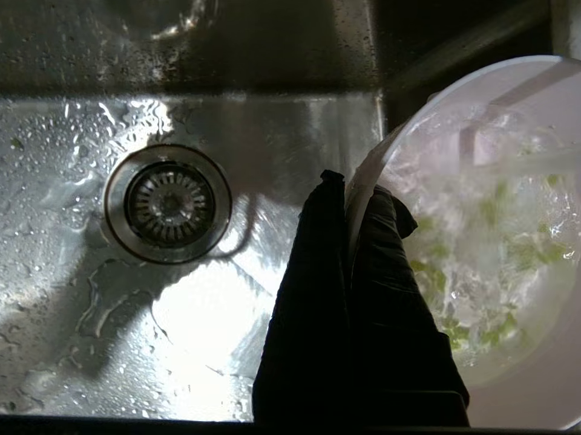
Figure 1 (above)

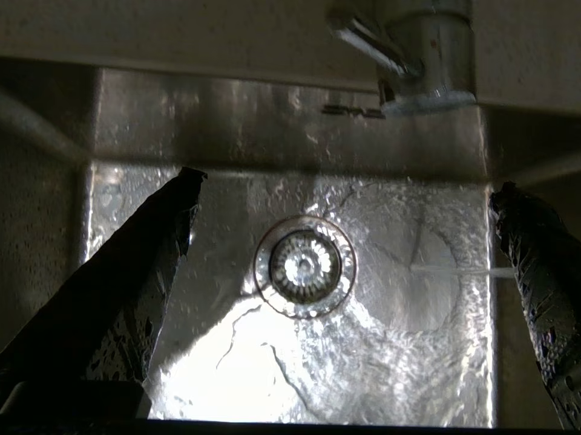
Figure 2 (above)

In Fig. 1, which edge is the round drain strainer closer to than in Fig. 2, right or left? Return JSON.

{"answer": "left"}

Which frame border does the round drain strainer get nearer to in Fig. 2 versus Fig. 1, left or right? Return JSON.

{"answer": "right"}

